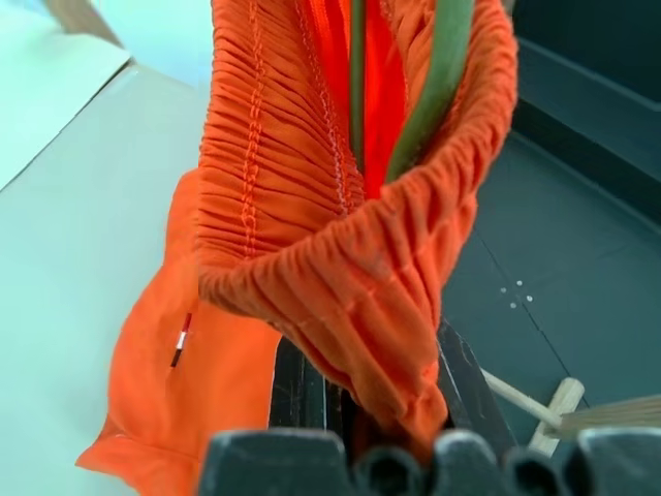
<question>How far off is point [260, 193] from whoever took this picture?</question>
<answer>around 9.8 centimeters</answer>
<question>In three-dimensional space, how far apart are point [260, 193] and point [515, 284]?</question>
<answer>around 120.7 centimeters</answer>
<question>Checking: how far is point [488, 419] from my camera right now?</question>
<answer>around 6.2 centimeters</answer>
